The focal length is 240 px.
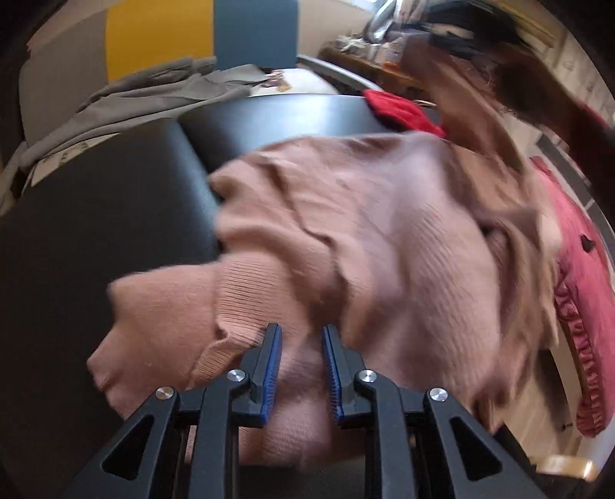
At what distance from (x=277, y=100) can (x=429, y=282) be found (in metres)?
0.390

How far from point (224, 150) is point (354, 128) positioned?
0.683 ft

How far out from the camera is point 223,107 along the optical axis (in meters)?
0.299

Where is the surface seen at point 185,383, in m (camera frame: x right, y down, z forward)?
(-0.065, 0.064, 0.106)

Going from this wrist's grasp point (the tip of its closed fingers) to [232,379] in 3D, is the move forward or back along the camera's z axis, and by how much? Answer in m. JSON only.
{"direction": "back", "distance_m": 0.057}

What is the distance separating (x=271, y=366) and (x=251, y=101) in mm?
407

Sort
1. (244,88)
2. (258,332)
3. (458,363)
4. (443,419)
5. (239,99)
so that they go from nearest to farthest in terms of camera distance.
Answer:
(443,419)
(458,363)
(258,332)
(239,99)
(244,88)

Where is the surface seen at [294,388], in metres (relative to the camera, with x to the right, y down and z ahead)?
(-0.005, 0.061, 0.107)

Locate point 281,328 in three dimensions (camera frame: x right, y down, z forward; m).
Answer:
(-0.011, 0.031, 0.114)

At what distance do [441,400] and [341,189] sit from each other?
16.2cm

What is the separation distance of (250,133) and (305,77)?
0.652m

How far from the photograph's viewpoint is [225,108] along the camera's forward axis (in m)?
0.298

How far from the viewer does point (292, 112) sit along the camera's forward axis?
31.5cm

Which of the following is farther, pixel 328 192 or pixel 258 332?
pixel 328 192

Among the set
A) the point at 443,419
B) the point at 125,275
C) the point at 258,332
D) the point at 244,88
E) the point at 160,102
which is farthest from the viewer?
the point at 244,88

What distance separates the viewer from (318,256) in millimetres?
133

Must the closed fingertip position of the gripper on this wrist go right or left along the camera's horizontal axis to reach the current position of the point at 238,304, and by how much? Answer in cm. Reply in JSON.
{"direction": "left", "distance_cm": 3.4}

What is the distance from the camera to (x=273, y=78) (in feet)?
1.924

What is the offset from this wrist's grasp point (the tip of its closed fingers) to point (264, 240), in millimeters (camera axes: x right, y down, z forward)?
(-24, -50, 12)

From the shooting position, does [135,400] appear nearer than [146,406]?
No

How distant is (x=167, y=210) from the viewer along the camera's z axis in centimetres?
18.0

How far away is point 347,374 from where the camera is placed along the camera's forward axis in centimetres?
7.9

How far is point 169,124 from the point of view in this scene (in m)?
0.259

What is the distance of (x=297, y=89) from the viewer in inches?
24.27

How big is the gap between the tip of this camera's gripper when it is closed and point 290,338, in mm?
13

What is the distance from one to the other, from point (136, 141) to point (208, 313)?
0.292m

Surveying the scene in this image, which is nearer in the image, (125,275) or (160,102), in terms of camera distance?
(125,275)
